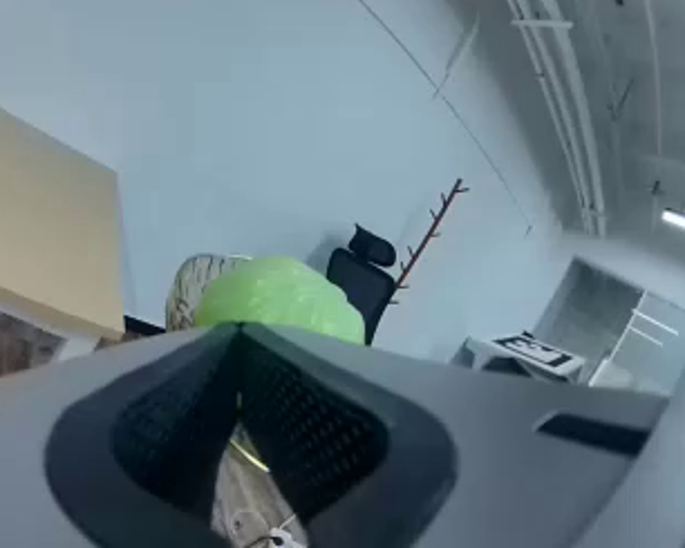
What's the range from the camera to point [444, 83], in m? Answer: Roughly 2.09m
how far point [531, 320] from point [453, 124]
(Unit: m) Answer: Roughly 4.55m
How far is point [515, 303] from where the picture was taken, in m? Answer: Roughly 4.87m
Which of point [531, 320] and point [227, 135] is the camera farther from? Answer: Point [531, 320]
